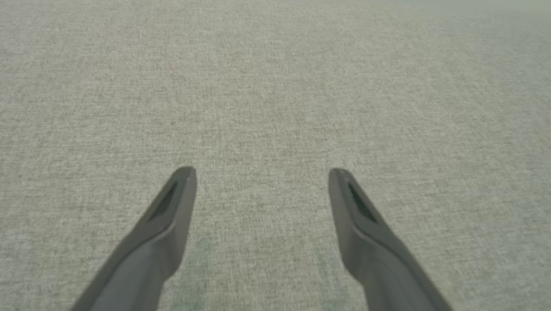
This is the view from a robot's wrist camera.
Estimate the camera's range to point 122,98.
about 17.3 cm
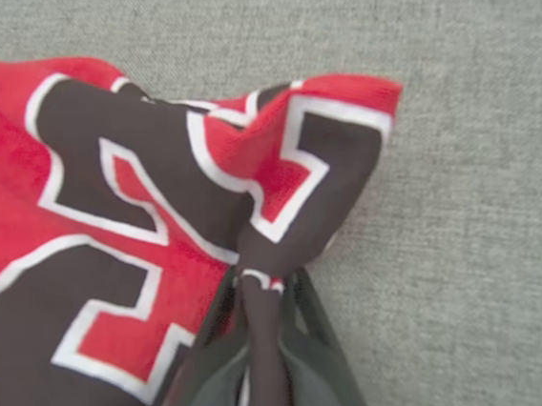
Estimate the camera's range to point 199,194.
about 8.6 cm
